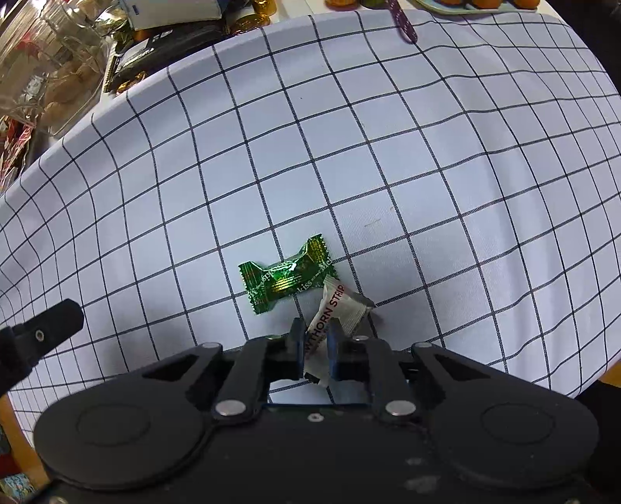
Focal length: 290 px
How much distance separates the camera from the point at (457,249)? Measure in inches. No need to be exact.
7 inches
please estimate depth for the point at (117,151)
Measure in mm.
199 millimeters
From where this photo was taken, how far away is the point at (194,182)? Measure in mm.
199 millimeters
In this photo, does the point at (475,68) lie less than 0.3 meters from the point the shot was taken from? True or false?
true
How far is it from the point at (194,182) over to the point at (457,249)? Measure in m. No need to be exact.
0.19 meters
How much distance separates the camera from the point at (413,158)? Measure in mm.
183 millimeters
